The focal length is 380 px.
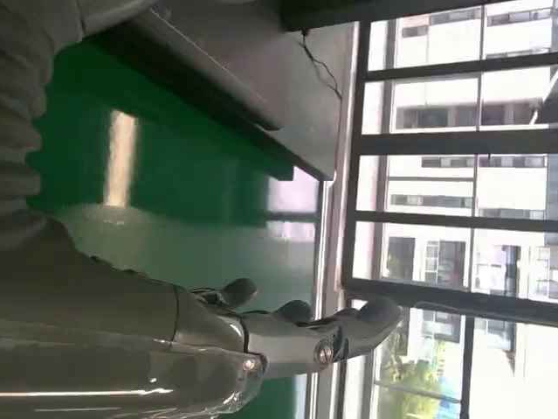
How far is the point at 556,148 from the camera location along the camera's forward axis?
2358mm

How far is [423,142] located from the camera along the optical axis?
2808 millimetres

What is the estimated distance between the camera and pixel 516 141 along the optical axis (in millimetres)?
2469

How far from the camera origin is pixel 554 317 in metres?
2.29

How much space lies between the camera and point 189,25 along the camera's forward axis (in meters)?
0.39

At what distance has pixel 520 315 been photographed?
2.38 meters

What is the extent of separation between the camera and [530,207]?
2581 millimetres

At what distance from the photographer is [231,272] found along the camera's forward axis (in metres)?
0.63
